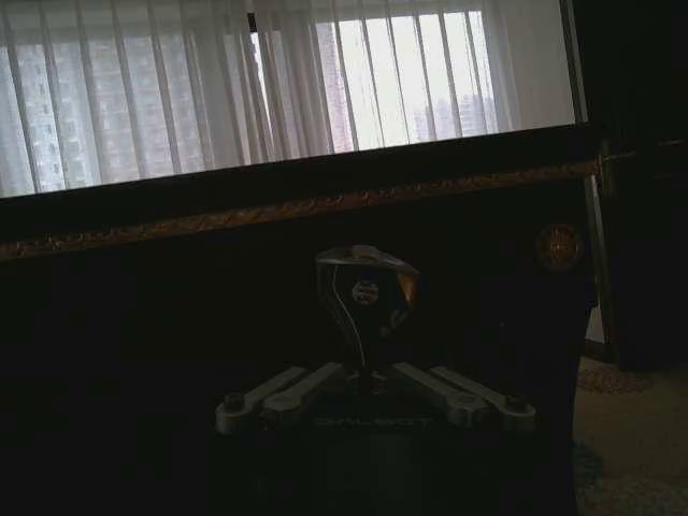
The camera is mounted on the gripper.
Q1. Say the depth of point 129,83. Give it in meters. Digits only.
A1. 1.828

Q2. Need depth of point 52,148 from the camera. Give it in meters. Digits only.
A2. 1.775

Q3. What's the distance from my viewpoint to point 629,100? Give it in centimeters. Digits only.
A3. 179.9

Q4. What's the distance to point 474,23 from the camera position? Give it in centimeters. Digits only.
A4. 215.0

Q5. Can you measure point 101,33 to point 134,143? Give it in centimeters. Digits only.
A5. 48.7

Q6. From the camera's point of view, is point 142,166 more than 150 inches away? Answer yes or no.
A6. No.

